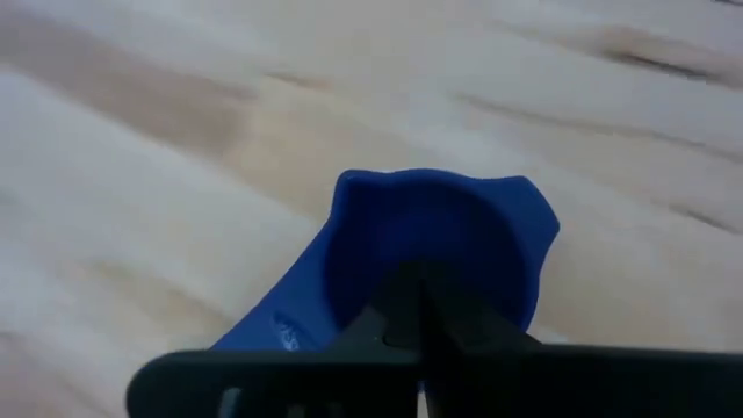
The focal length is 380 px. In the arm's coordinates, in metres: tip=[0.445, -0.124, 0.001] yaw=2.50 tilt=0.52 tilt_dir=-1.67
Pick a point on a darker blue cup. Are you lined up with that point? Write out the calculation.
Darker blue cup: at (434, 215)
Where the gripper would land: (414, 272)
Error right in the image: about 0.007 m
Error up in the image: about 0.016 m
Image right, in the arm's axes = (cos(yaw), sin(yaw)) = (cos(2.50), sin(2.50)) = (-0.801, 0.598)
Image up, in the arm's axes = (-sin(yaw), cos(yaw)) = (-0.598, -0.801)
Move = error right * image right + error up * image up = 0.007 * (-0.801, 0.598) + 0.016 * (-0.598, -0.801) = (-0.015, -0.009) m
Goal = tip + move = (0.445, -0.124) + (-0.015, -0.009) = (0.430, -0.133) m
Distance to move = sqrt((-0.015)^2 + (-0.009)^2) = 0.017 m
Lined up (within 0.02 m)? 0.017 < 0.02, so yes
